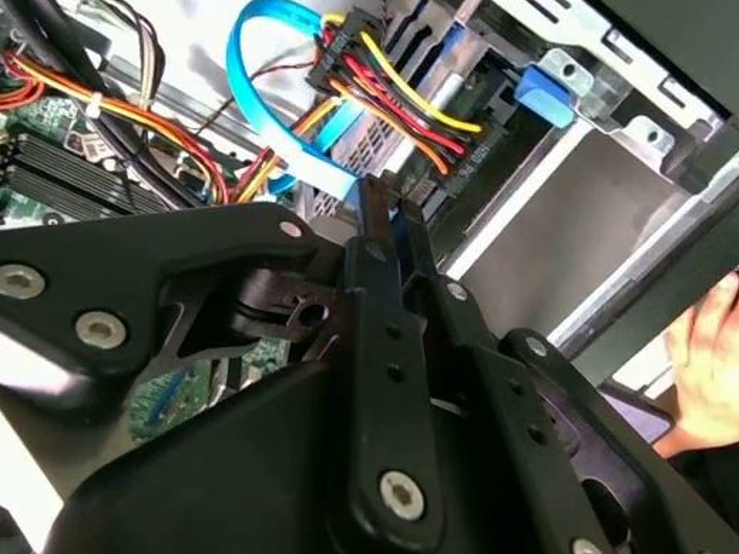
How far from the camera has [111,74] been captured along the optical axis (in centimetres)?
28.5

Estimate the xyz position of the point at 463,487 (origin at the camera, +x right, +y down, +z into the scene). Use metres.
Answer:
(0.013, 0.030, 0.081)

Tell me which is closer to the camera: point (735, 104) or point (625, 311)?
point (735, 104)

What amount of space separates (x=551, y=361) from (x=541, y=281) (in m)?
0.13

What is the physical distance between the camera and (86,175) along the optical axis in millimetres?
296

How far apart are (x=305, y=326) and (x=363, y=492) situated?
0.178 feet

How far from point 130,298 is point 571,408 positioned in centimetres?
8.2

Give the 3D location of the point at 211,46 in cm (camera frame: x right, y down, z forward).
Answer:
(-8.3, -12.1, 28.7)

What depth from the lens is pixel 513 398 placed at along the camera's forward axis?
0.302 ft

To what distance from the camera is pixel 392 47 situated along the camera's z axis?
23.7 cm

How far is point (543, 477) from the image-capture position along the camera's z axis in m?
0.08

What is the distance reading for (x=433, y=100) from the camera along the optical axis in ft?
0.55

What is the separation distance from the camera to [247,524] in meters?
0.06

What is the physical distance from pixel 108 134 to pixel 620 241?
0.668 ft

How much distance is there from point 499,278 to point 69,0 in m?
0.22

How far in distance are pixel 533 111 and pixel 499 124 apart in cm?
1.5

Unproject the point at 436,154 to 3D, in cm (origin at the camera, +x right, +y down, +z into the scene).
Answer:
(2.0, -3.6, 16.5)

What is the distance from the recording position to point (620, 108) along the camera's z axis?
166mm

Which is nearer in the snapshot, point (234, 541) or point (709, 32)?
point (234, 541)

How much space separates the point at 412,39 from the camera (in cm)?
22.2

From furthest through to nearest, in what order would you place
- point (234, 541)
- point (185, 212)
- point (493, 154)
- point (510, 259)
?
point (510, 259) > point (493, 154) > point (185, 212) > point (234, 541)

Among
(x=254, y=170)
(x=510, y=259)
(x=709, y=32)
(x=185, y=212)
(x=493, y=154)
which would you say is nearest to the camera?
(x=185, y=212)

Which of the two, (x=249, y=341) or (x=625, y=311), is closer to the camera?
(x=249, y=341)
